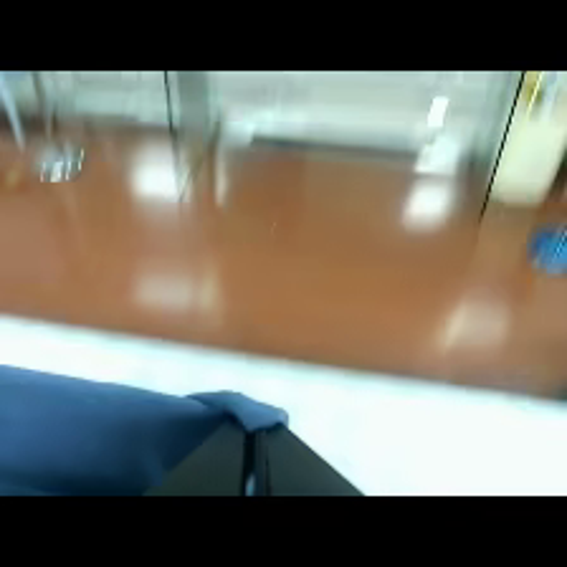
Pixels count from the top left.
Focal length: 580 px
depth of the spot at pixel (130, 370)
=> 88.6cm
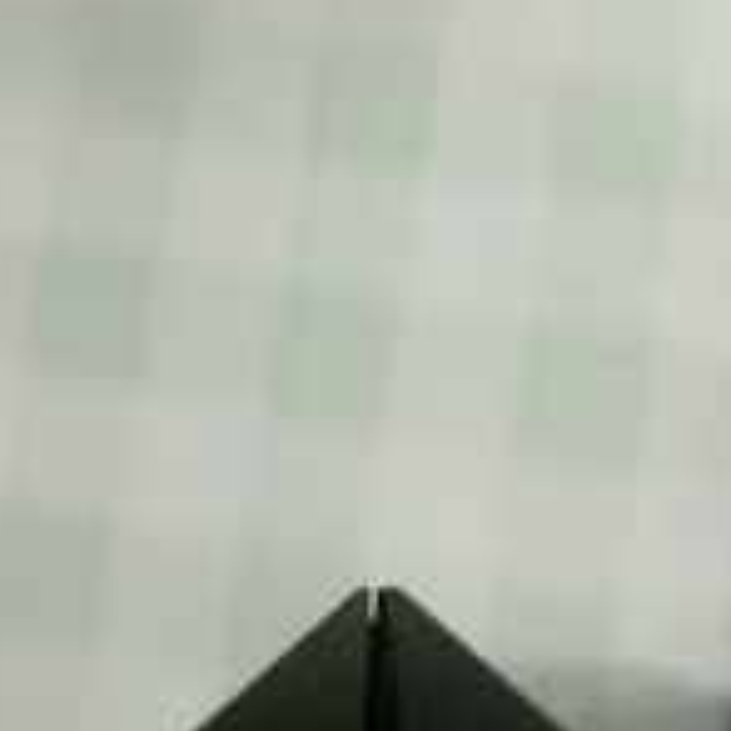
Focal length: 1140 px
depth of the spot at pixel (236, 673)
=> 35.1cm
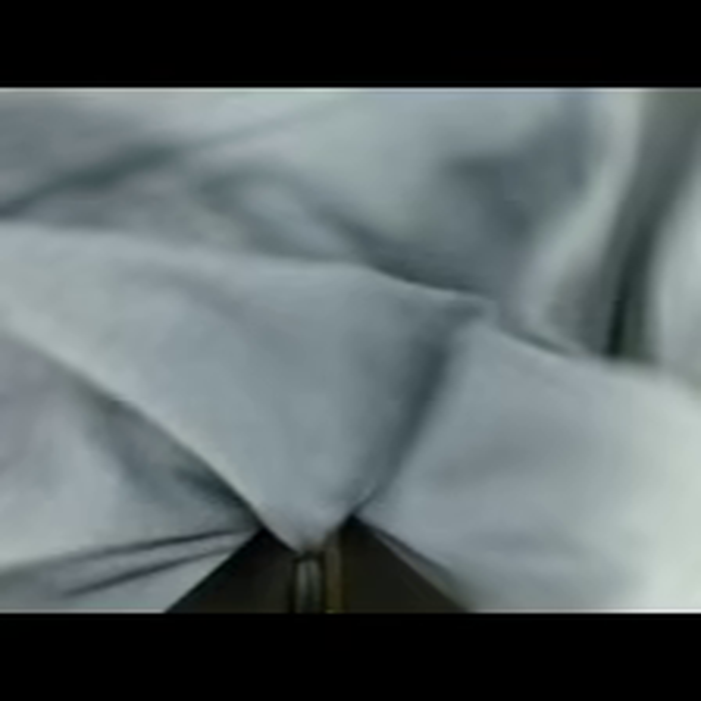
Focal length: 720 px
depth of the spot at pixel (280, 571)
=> 15.1cm
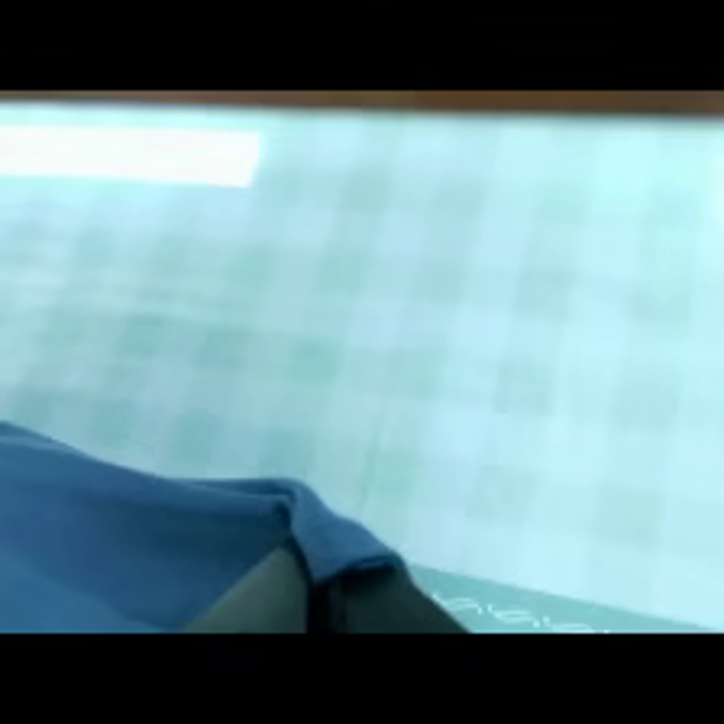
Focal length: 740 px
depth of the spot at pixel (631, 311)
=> 50.8cm
